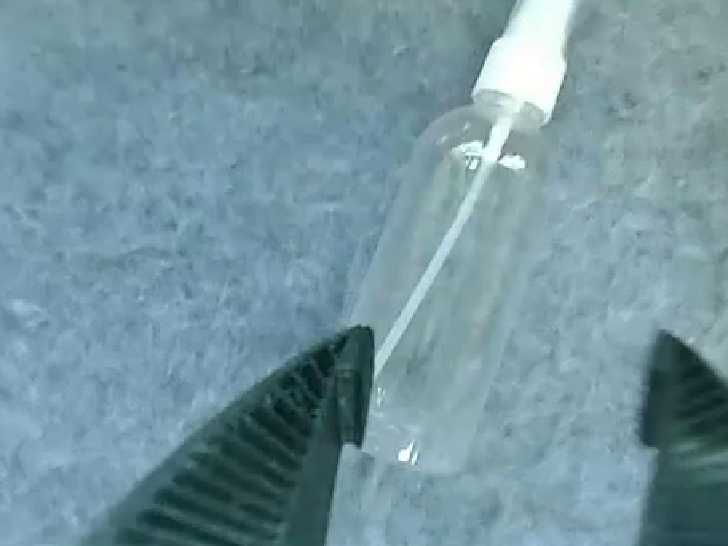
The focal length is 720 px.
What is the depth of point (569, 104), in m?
0.218
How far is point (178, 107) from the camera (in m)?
0.232
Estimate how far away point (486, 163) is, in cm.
21.9
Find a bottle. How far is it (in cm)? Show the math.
Position in the image: (436, 296)
Endpoints: (401, 189), (535, 235)
Span in the image = √((535 - 401)² + (235 - 189)²) = 142 px
True span ≈ 4.3 cm
Distance from the camera = focal length · true span / span in the image = 720 · 4.3 / 142 = 21.8 cm
